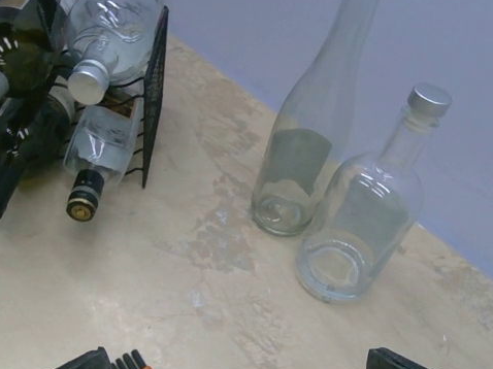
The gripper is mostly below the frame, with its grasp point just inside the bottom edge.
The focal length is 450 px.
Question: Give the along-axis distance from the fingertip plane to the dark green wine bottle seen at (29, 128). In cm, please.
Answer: 36.5

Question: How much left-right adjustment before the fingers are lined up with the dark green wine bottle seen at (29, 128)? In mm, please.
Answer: left 228

